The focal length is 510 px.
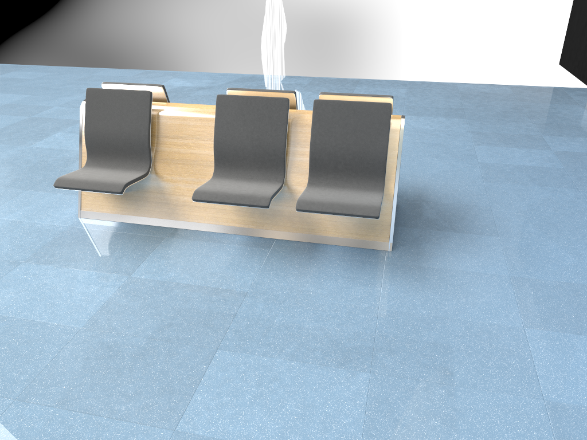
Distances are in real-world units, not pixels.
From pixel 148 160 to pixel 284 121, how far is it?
1011mm

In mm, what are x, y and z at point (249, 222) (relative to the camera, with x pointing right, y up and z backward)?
(-303, -18, -3473)

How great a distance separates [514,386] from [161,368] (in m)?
1.59

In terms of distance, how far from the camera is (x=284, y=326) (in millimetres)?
2621

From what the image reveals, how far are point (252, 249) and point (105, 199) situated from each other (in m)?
1.20

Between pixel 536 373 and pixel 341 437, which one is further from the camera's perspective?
pixel 536 373

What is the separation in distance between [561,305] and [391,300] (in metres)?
0.92

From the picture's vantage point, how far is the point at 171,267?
123 inches

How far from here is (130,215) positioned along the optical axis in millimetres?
3653

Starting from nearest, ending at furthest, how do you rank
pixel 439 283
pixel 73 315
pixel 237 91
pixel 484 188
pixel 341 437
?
pixel 341 437, pixel 73 315, pixel 439 283, pixel 237 91, pixel 484 188

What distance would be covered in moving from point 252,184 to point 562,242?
2.10 metres

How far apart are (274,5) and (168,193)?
1787 millimetres

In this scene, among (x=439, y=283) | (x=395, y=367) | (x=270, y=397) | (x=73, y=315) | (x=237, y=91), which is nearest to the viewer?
(x=270, y=397)

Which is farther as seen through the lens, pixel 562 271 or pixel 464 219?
pixel 464 219

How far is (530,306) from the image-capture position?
9.06 feet

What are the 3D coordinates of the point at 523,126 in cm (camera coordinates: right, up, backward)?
(260, 106, -575)

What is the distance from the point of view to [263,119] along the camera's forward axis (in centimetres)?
330

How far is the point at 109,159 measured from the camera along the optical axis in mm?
3599

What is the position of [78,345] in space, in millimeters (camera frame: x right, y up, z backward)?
(-1057, -615, -2497)

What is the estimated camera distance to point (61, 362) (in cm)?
239

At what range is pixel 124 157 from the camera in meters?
3.57

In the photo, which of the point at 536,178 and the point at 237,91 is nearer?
the point at 237,91

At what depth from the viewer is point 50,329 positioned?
8.56 ft
